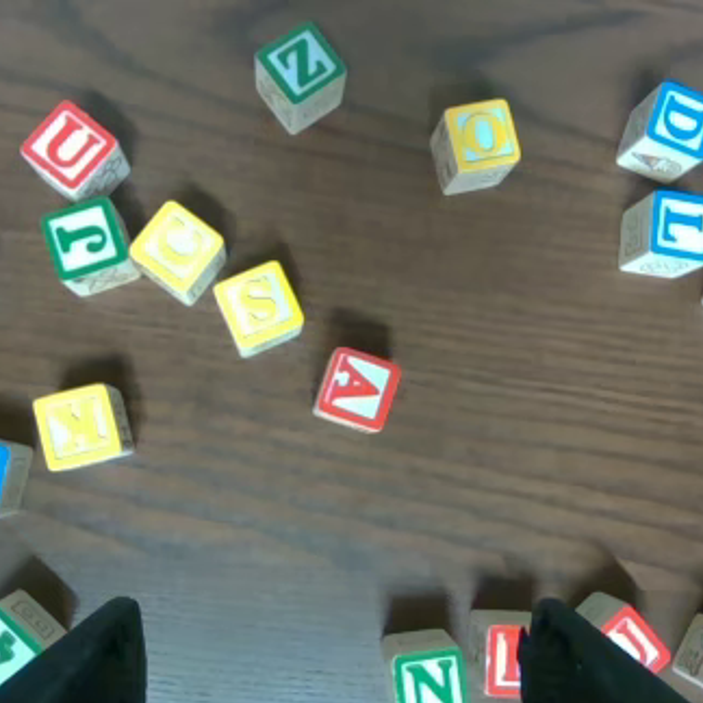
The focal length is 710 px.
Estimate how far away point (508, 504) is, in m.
0.328
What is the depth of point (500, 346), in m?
0.334
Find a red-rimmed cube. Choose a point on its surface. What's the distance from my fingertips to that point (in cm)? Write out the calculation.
Where the fingertips would meet: at (320, 640), depth ≈ 9.5 cm
Red-rimmed cube: at (70, 150), depth ≈ 29.5 cm
Ahead = object depth - fingertip depth = 29.5 - 9.5 = 20.0 cm
Right of the fingertips ≈ -10.7 cm
Down from the fingertips ≈ -13.5 cm
Distance = √(ahead² + right² + down²) = √(20.0² + (-10.7)² + (-13.5)²) = 26.4 cm
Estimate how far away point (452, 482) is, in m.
0.327
